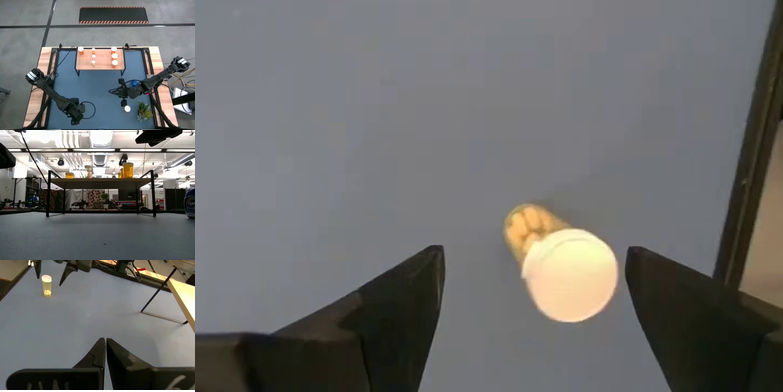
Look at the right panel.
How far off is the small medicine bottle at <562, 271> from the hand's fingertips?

0.9 cm

